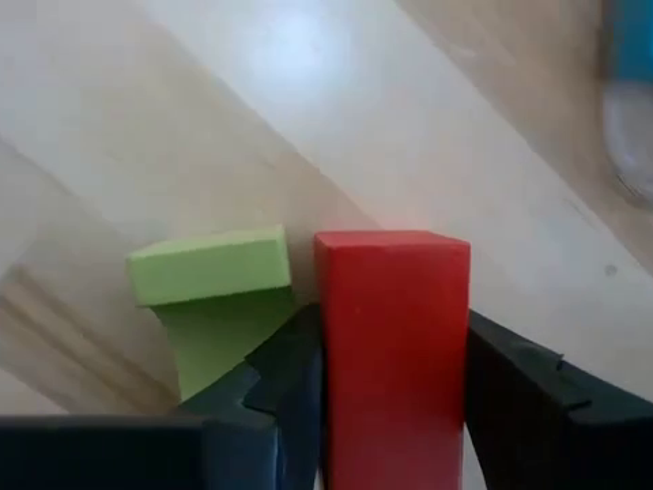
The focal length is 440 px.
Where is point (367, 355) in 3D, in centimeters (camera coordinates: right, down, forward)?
(0.8, 2.1, 8.3)

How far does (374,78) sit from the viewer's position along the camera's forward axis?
10.9cm

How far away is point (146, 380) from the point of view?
0.114 meters

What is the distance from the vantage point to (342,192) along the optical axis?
11.2 cm

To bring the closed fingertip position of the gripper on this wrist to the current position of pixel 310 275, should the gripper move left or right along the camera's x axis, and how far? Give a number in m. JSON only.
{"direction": "left", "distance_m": 0.020}

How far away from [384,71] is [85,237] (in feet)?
0.273

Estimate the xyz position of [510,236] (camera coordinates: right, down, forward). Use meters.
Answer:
(0.050, -0.002, 0.117)

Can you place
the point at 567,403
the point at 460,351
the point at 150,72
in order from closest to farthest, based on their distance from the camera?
1. the point at 567,403
2. the point at 460,351
3. the point at 150,72

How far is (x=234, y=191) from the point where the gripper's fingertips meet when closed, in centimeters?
5.0

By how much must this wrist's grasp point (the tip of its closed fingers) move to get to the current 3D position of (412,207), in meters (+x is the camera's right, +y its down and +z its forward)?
(0.007, -0.029, 0.006)

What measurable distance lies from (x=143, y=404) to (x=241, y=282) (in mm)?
52

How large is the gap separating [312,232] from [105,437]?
0.080m

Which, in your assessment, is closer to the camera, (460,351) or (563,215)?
(460,351)

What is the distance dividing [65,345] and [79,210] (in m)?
0.034

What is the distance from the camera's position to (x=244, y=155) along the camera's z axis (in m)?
0.109

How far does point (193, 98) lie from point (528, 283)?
0.325 feet

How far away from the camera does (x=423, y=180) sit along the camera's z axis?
0.113 m

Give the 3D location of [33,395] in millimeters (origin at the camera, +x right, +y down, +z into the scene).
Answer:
(-73, 37, 112)

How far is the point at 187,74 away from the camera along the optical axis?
0.106 m

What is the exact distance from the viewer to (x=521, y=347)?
0.079m

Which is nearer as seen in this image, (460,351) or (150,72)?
(460,351)

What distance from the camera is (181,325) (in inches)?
3.99

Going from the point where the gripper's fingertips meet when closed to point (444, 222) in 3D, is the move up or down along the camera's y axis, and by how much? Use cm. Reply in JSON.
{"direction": "up", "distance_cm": 2.5}

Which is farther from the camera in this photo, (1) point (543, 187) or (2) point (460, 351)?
(1) point (543, 187)

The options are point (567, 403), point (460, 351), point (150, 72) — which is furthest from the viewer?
point (150, 72)

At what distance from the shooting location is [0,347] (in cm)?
11.0
